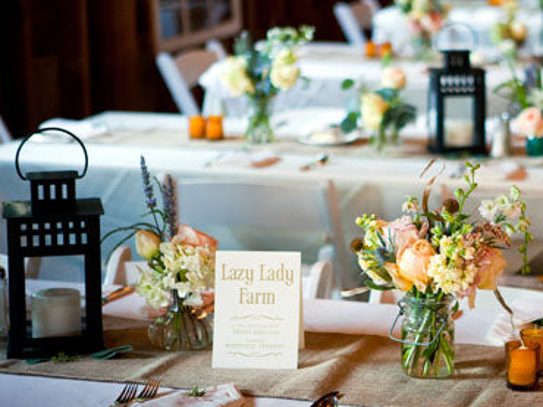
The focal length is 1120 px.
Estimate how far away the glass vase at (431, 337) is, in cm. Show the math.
Edges: (427, 299), (427, 378)
Real size ~ 15.1 cm
Apparent size = 378 - 299 = 79 px
Depth = focal length * real size / apparent size = 1120 * 15.1 / 79 = 214.1 cm
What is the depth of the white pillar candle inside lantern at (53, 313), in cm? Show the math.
Edges: (30, 313), (82, 313)
Real size ~ 10.6 cm
Apparent size = 82 - 30 = 52 px
Depth = focal length * real size / apparent size = 1120 * 10.6 / 52 = 228.3 cm
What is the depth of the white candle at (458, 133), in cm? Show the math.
Edges: (443, 133), (474, 133)
Real size ~ 11.0 cm
Apparent size = 474 - 443 = 31 px
Depth = focal length * real size / apparent size = 1120 * 11.0 / 31 = 397.4 cm
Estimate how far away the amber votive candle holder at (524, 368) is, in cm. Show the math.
Edges: (522, 341), (522, 390)
Real size ~ 9.2 cm
Apparent size = 390 - 341 = 49 px
Depth = focal length * real size / apparent size = 1120 * 9.2 / 49 = 210.3 cm
